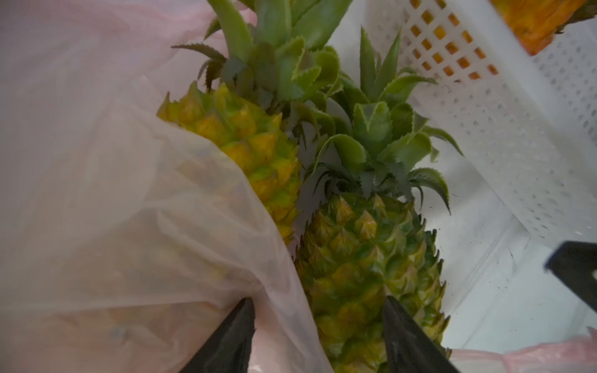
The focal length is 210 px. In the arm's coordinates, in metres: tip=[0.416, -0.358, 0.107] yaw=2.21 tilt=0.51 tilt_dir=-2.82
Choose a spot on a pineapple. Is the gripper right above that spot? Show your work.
Pineapple: at (367, 255)
Where the gripper would land: (306, 304)
Gap right in the image ≈ 0.029 m
Gap up in the image ≈ 0.020 m
Image right, in the arm's axes = (cos(yaw), sin(yaw)) = (cos(2.21), sin(2.21)) = (-0.597, 0.803)
Image up, in the arm's axes = (-sin(yaw), cos(yaw)) = (-0.803, -0.597)
Move = gap right × image right + gap up × image up = 0.029 × (-0.597, 0.803) + 0.020 × (-0.803, -0.597) = (-0.033, 0.011) m
Target = tip + move = (0.416, -0.358) + (-0.033, 0.011) = (0.383, -0.347) m
Distance to move = √((-0.033)² + 0.011²) = 0.035 m
Lined up (within 0.02 m)? 0.035 ≥ 0.02, so no
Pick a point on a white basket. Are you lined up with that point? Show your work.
White basket: at (515, 104)
Where the gripper would land: (306, 304)
Gap right in the image ≈ 0.121 m
Gap up in the image ≈ 0.094 m
Image right, in the arm's axes = (cos(yaw), sin(yaw)) = (cos(2.21), sin(2.21)) = (-0.597, 0.803)
Image up, in the arm's axes = (-sin(yaw), cos(yaw)) = (-0.803, -0.597)
Move = gap right × image right + gap up × image up = 0.121 × (-0.597, 0.803) + 0.094 × (-0.803, -0.597) = (-0.148, 0.041) m
Target = tip + move = (0.416, -0.358) + (-0.148, 0.041) = (0.268, -0.317) m
Distance to move = √((-0.148)² + 0.041²) = 0.154 m
Lined up (within 0.02 m)? 0.154 ≥ 0.02, so no
